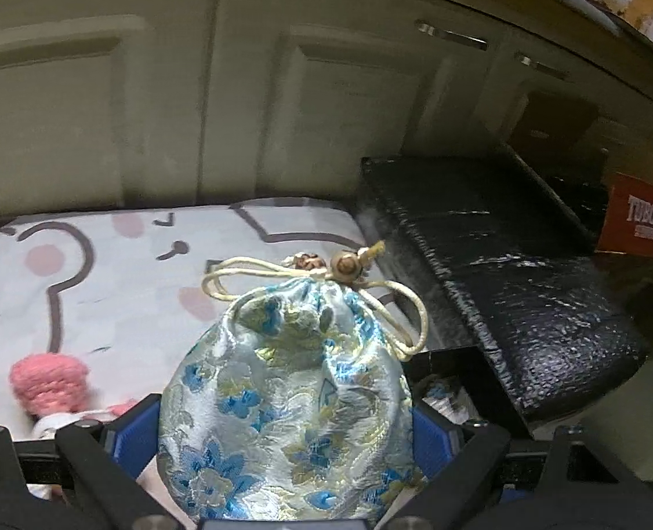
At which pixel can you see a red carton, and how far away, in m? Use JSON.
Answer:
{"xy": [641, 220], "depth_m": 0.509}

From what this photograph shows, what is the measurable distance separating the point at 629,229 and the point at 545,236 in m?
0.165

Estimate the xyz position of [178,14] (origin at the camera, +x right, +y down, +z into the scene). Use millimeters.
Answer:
(-131, -240, 342)

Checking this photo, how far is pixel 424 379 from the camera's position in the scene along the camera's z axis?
0.333m

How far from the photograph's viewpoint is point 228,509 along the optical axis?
11.1cm

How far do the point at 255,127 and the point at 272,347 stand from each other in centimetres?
38.5

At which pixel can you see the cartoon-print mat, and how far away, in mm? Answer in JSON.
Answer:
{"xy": [52, 284], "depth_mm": 363}

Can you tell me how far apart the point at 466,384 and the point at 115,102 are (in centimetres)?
43.4

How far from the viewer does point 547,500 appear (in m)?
0.061

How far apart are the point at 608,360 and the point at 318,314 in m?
0.387

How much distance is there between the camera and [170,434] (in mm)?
121

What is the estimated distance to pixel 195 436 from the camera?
0.121m

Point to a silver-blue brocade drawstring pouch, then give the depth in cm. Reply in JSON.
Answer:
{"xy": [284, 399], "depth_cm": 12.7}

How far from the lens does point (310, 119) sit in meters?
0.482

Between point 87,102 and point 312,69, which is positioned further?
point 312,69

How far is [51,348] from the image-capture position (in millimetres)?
314

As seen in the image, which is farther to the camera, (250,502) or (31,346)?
(31,346)

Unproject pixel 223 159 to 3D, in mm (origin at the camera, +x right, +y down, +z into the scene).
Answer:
(-117, -124, 482)

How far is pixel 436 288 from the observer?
0.404m

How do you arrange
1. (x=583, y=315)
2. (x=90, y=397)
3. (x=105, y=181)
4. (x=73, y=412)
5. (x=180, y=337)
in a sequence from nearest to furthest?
1. (x=73, y=412)
2. (x=90, y=397)
3. (x=180, y=337)
4. (x=583, y=315)
5. (x=105, y=181)
